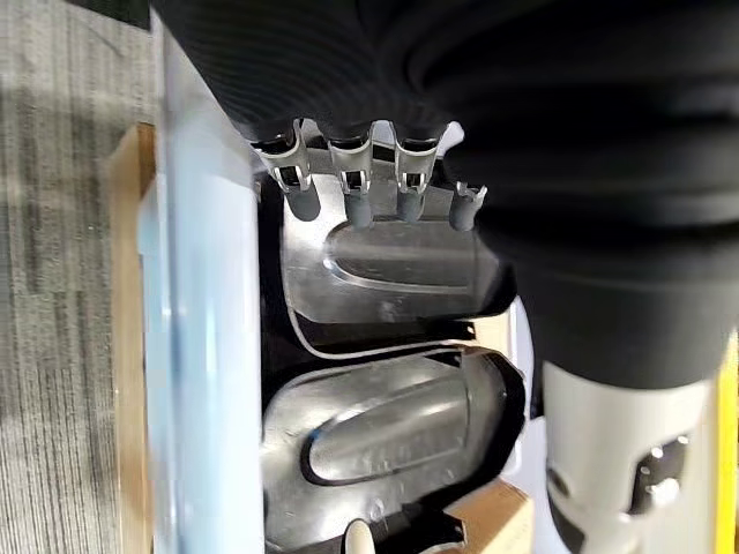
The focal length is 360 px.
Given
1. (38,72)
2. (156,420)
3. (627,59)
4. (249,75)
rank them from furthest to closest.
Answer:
(38,72) > (156,420) > (249,75) > (627,59)

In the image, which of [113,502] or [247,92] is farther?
[113,502]

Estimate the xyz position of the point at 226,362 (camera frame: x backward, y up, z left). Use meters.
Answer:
(-0.119, -0.022, 0.050)

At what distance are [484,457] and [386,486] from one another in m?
0.12

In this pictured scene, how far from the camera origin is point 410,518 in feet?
0.94

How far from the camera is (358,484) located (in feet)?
0.88

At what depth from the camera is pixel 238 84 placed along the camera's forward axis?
7.8cm

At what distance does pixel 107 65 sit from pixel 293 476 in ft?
1.84

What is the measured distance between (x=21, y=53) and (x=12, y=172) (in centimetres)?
14.1

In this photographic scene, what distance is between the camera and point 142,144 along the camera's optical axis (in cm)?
34.3

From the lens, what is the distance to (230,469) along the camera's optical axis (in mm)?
119

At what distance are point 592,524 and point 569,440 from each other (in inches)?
0.74

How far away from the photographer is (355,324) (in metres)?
0.27

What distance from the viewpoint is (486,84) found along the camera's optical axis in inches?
2.05

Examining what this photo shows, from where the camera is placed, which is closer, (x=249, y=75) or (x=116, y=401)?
(x=249, y=75)

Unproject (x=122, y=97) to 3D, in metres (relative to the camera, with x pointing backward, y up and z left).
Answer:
(-0.477, 0.265, 0.336)

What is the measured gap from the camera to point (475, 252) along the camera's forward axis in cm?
35.7

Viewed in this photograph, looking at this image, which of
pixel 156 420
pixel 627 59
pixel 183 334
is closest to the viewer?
pixel 627 59

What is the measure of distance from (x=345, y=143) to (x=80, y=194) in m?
0.48

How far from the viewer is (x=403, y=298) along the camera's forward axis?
0.30 m

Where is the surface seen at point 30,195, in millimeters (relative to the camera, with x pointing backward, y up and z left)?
(-418, 119, 403)

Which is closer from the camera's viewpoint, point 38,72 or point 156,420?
point 156,420

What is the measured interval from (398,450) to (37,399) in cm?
43.4
